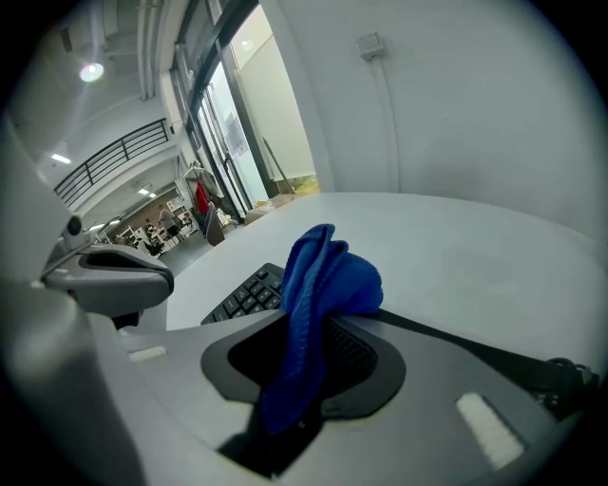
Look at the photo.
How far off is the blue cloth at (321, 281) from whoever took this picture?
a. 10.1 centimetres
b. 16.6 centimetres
a.
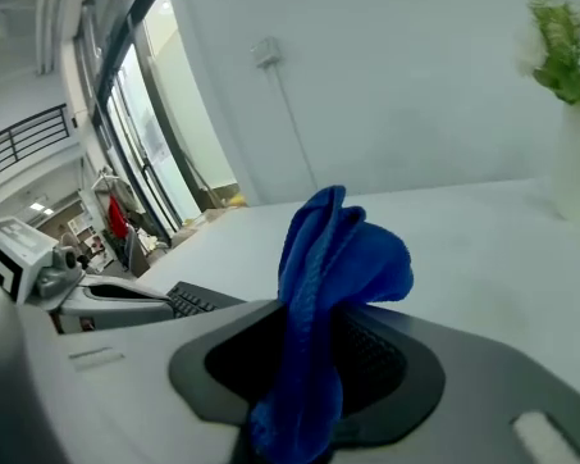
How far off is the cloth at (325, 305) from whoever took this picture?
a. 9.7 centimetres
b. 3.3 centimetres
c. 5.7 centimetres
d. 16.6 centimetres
a.
